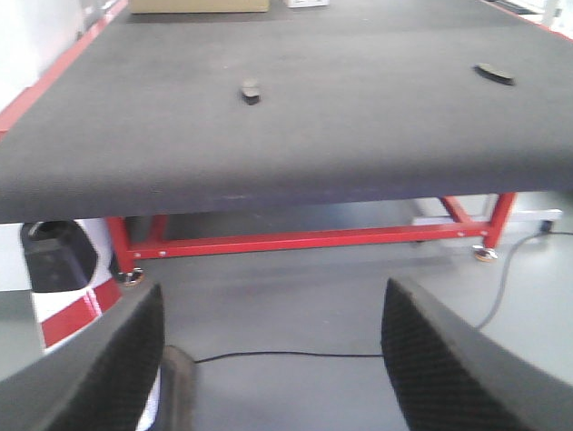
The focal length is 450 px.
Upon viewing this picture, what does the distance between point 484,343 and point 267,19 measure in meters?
1.448

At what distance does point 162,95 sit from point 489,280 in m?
1.322

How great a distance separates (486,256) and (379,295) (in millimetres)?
493

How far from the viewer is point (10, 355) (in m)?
1.232

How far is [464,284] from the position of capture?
1.624 m

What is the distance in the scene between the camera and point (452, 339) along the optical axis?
9.2 centimetres

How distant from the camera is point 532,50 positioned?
1.097m

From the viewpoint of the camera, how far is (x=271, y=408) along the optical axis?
1205 mm

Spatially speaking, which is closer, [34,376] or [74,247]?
[34,376]

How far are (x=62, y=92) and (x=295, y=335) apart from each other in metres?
0.940

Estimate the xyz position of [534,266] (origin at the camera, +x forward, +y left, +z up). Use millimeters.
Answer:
(1706, -917, -189)

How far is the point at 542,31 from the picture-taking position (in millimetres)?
1236

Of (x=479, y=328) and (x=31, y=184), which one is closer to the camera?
(x=31, y=184)

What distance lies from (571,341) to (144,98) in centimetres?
143.1

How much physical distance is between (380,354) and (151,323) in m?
1.333

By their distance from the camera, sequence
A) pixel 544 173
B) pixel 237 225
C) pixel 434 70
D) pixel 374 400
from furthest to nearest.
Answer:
pixel 237 225 → pixel 374 400 → pixel 434 70 → pixel 544 173

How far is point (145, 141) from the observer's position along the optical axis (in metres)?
0.729

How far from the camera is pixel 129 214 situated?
0.630 meters

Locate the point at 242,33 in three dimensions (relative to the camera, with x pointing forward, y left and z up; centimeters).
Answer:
(125.4, 12.4, 51.8)

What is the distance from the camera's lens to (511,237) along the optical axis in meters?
1.831

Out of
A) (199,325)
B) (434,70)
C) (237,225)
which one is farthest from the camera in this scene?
(237,225)

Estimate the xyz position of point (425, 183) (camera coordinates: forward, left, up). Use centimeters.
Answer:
(71.3, -21.9, 5.1)

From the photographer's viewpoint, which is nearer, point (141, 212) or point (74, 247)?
point (141, 212)
